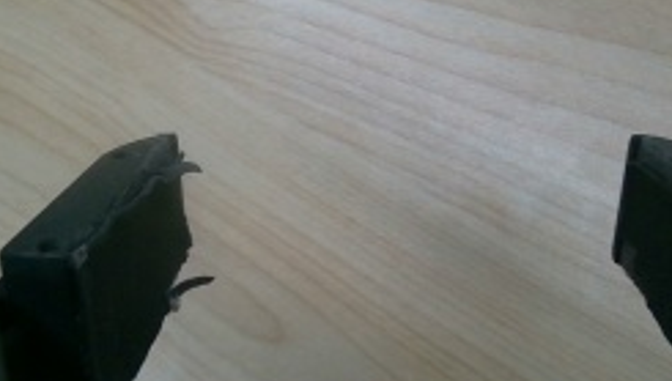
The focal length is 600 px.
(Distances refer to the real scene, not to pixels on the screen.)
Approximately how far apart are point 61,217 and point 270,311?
0.081m

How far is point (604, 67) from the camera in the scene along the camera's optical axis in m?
0.144

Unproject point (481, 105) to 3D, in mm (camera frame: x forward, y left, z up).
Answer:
(146, -36, 21)

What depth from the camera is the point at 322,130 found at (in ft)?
0.490

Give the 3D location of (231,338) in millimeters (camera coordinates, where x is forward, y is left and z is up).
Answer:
(147, 25, -35)

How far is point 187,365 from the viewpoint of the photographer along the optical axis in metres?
0.147

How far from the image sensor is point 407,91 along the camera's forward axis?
0.486 feet

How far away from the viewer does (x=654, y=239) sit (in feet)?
0.277

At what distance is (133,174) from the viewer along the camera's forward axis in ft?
0.271

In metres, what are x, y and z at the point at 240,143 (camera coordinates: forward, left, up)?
(0.151, 0.024, 0.012)

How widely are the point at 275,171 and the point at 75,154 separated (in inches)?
2.06

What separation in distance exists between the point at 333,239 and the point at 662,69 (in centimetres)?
9.2

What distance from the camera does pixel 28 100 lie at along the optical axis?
0.515 feet

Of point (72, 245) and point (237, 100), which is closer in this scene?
point (72, 245)

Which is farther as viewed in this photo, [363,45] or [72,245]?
[363,45]

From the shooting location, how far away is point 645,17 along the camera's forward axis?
144 millimetres

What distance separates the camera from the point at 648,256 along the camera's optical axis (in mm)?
86

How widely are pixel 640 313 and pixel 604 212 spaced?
0.080ft

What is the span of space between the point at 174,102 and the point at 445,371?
0.094 m
